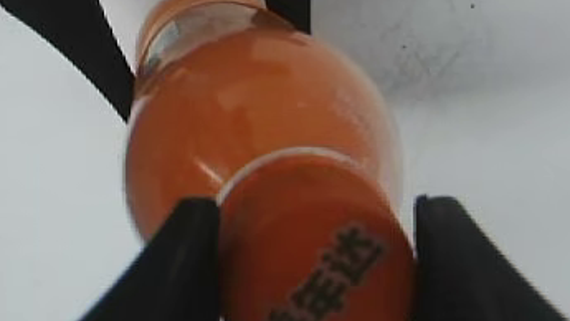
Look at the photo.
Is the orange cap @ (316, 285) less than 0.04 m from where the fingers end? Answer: yes
